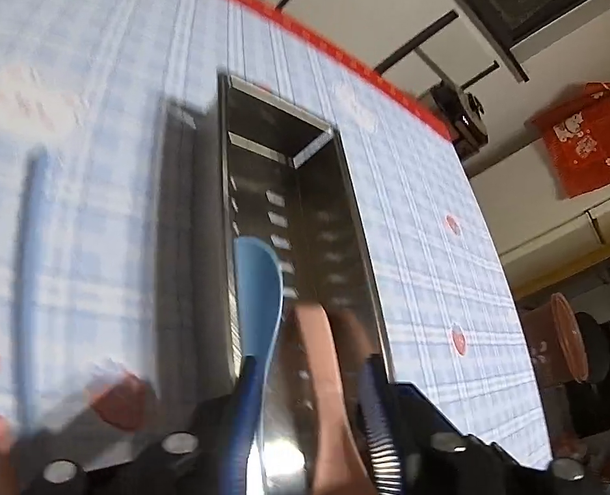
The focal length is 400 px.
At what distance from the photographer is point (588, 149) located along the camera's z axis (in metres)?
1.38

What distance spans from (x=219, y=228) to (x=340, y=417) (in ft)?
0.35

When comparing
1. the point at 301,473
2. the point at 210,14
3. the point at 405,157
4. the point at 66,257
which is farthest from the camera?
the point at 405,157

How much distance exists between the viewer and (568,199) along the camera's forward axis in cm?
143.9

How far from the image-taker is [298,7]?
109.8 cm

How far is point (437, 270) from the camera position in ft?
1.21

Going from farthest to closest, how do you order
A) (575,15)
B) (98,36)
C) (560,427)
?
(560,427) > (575,15) > (98,36)

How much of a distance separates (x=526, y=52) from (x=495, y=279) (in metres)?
1.43

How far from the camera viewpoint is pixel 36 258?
13.8 centimetres

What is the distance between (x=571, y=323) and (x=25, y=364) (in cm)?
120.8

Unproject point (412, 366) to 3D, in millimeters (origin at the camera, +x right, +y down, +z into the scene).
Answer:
(78, 86, 275)

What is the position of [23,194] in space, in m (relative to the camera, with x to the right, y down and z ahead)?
(-0.124, -0.025, 0.144)

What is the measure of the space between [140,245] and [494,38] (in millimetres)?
1555

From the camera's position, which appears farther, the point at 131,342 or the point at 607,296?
the point at 607,296

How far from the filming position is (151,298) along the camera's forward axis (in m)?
0.17

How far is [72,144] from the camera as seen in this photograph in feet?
0.56

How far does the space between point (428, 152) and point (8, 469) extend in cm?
53.4

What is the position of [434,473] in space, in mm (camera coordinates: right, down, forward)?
(25, 44, 66)

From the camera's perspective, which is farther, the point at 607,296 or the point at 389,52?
the point at 607,296

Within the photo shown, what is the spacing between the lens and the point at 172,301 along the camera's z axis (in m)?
0.17

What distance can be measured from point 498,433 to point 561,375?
708mm

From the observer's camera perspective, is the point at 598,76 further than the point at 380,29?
Yes

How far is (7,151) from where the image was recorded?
5.69 inches
